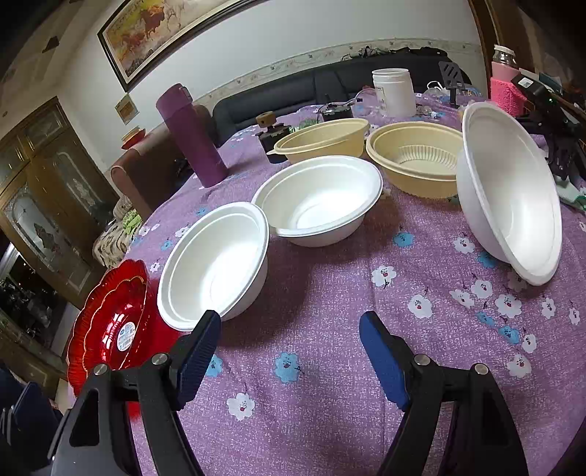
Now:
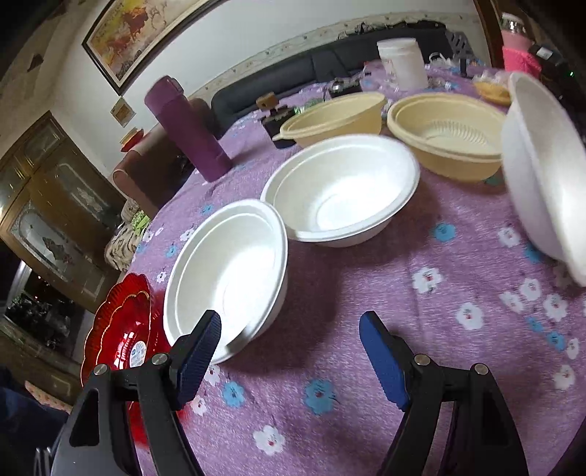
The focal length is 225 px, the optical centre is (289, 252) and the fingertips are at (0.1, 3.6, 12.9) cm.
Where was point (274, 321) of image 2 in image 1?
[252, 304]
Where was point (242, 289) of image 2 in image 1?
[228, 278]
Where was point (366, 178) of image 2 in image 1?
[343, 192]
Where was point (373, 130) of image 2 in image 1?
[354, 152]
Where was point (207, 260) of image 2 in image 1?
[199, 254]
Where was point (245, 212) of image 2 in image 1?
[237, 213]
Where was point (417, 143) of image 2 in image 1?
[387, 164]
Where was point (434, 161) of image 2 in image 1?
[403, 181]
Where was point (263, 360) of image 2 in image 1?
[241, 336]
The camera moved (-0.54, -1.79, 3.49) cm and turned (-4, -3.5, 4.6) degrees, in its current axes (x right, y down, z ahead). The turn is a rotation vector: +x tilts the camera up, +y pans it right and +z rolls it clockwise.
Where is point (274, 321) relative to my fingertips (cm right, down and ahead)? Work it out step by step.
Match in image 1: (252, 304)
Lens distortion: small
Corrected for the turn = (252, 304) rotated by (4, 3.5, -4.6) degrees = (270, 290)
Shift in y = 290 − 321 = -31 px
Pixels from centre = 290 − 252 = 38 px
Depth = (focal length × move down − pixels from centre × move ahead) ÷ shift = (225 × (-1.79) − 38 × 3.49) ÷ (-31) = (-402.75 − 132.62) ÷ (-31) = -535.37 ÷ (-31) = 17.3 cm
Right of the camera ≈ -1.2 cm
Down from the camera ≈ 5.5 cm
Offset = (right, down, depth) − fingertips = (-1.2, 5.5, 17.3) − (0.1, 3.6, 12.9) = (-1.3, 1.9, 4.4) cm
Between the fingers? no
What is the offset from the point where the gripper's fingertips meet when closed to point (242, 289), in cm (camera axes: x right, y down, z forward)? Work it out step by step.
Match in image 1: (228, 278)
Lens distortion: small
Corrected for the turn = (228, 278) rotated by (4, 3.5, -4.6) degrees = (244, 266)
Shift in y = 266 − 289 = -23 px
Pixels from centre = 266 − 252 = 14 px
Depth = (focal length × move down − pixels from centre × move ahead) ÷ shift = (225 × (-1.79) − 14 × 3.49) ÷ (-23) = (-402.75 − 48.86) ÷ (-23) = -451.61 ÷ (-23) = 19.6 cm
Right of the camera = (x − centre x) × depth ÷ focal length = (242 − 289) × 19.6 ÷ 225 = -4.1 cm
Down from the camera = (y − centre y) × depth ÷ focal length = (289 − 252) × 19.6 ÷ 225 = 3.2 cm
Offset = (right, down, depth) − fingertips = (-4.1, 3.2, 19.6) − (0.1, 3.6, 12.9) = (-4.2, -0.4, 6.7) cm
Between the fingers? no
